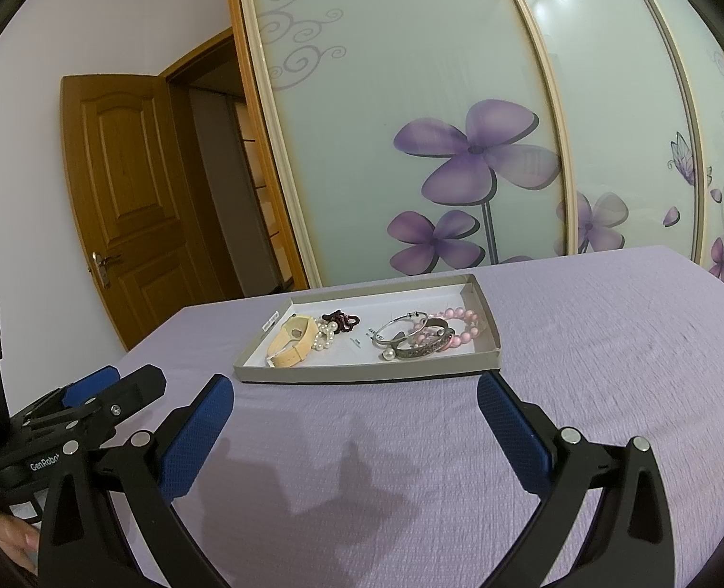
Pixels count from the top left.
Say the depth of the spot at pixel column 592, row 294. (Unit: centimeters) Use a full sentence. Looking through the camera, the spot at pixel column 592, row 294 is about 31.5 centimeters away.
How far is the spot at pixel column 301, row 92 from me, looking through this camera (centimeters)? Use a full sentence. The distance between the lens and the spot at pixel column 301, row 92 is 67.8 centimeters.
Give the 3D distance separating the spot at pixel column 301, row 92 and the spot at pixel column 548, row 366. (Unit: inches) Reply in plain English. Straight-line distance, the spot at pixel column 301, row 92 to the spot at pixel column 548, row 366: 33.6 inches.
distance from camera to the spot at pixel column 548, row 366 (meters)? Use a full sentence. The spot at pixel column 548, row 366 sits 0.238 meters from the camera.
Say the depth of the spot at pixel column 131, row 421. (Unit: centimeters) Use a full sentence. The estimated depth of the spot at pixel column 131, row 421 from the camera is 27.2 centimeters.
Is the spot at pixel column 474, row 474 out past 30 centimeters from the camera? no
